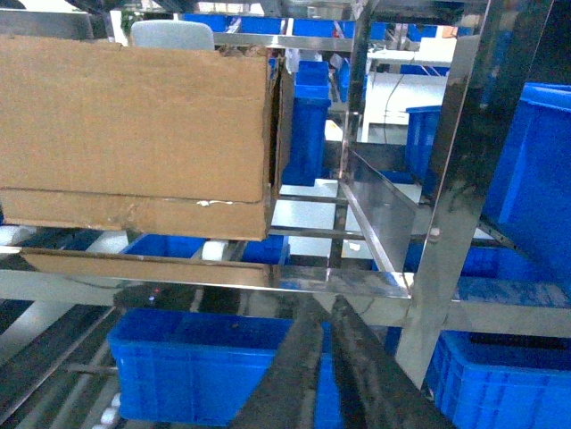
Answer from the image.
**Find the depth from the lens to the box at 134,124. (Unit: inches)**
14 in.

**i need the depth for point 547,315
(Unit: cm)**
33 cm.

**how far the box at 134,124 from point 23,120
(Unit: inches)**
4 in.

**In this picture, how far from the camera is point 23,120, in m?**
0.35 m.

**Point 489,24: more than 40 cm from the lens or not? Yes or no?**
No.

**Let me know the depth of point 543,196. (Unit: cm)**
37 cm.

